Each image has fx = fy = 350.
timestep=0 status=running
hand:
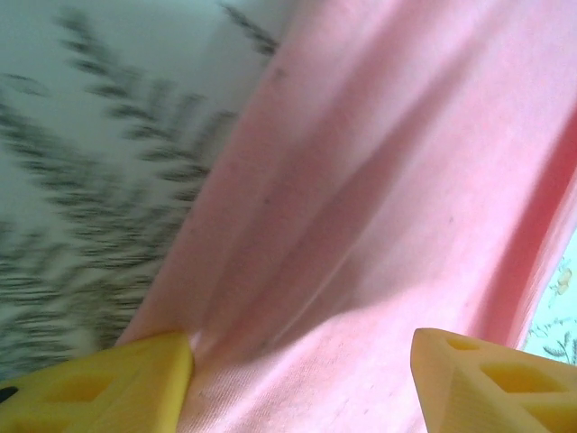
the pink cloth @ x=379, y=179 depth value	10.1cm
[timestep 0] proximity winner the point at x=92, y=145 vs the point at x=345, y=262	the point at x=92, y=145
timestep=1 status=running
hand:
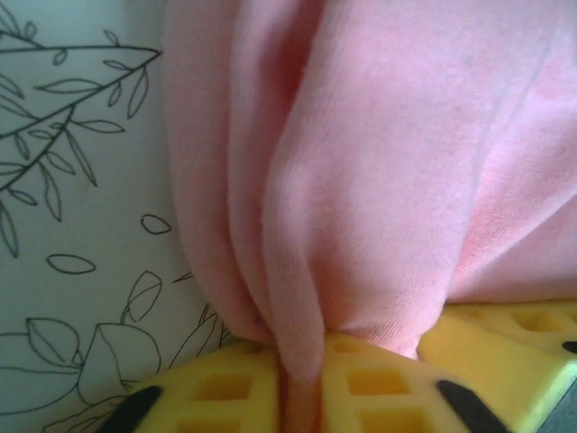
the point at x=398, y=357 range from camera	7.4cm
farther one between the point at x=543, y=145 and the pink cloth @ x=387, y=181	the point at x=543, y=145
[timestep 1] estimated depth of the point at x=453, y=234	9.5cm
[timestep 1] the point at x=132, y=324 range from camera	6.9cm
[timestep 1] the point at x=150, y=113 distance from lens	6.4cm
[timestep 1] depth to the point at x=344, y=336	8.6cm
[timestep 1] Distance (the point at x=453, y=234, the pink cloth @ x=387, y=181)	2.9cm
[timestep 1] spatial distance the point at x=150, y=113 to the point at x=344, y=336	6.5cm
